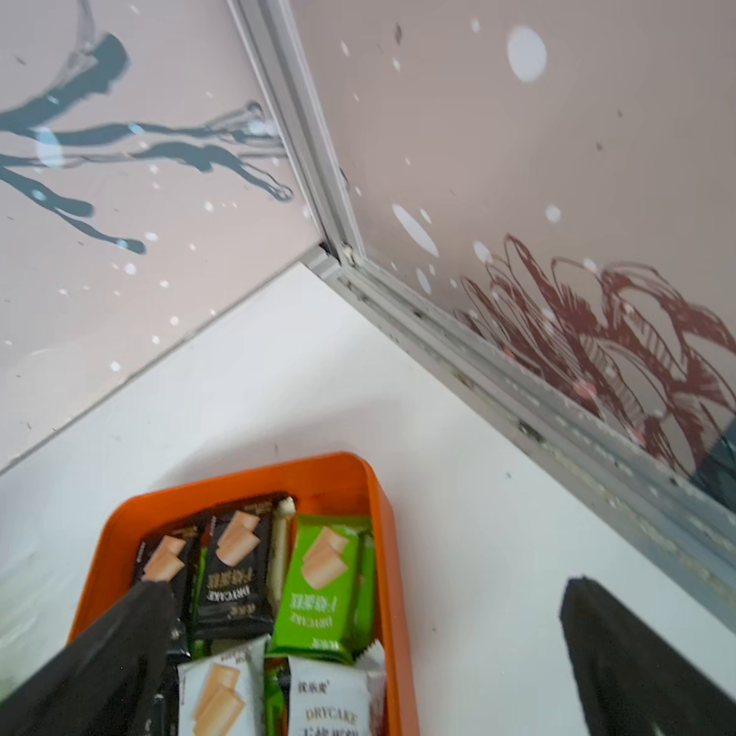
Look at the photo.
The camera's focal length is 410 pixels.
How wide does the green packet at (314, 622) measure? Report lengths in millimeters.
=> 43 millimeters
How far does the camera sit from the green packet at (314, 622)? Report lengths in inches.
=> 9.1 inches
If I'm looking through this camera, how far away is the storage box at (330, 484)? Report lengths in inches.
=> 11.1 inches
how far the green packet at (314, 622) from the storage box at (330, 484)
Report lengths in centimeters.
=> 7.7 centimeters
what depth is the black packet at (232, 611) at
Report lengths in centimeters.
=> 24.4 centimeters
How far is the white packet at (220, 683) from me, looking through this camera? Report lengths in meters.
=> 0.224 meters
